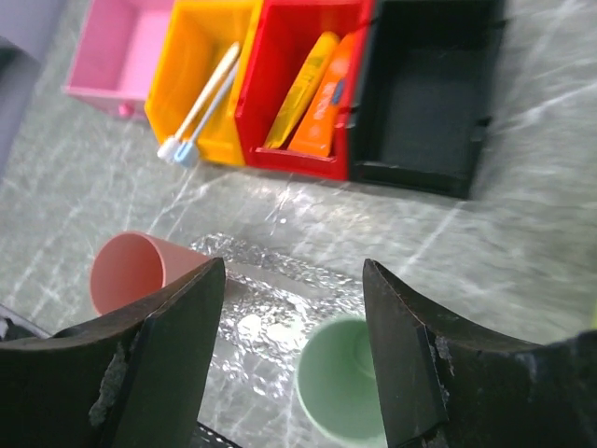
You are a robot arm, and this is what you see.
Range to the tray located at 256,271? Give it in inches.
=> 17.0
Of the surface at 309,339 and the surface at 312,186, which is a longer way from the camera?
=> surface at 312,186
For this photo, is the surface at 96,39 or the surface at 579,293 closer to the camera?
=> surface at 579,293
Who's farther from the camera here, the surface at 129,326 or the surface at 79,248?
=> surface at 79,248
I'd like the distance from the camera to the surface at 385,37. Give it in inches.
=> 14.7
